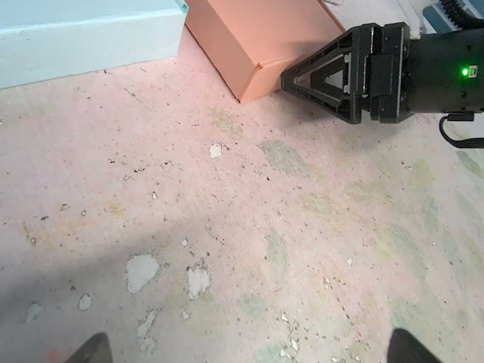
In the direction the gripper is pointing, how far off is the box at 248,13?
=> ~25.2 centimetres
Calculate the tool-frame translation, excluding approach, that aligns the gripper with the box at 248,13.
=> right 0.4 centimetres; up 7.0 centimetres
